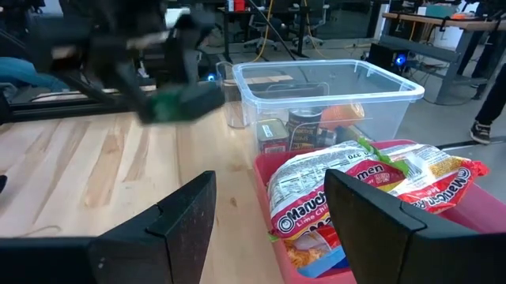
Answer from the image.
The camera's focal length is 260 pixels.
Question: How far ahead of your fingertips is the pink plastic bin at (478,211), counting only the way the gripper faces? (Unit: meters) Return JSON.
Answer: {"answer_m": 0.173}

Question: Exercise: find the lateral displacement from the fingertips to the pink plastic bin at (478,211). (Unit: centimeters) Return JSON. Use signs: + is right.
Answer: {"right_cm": 27.2}

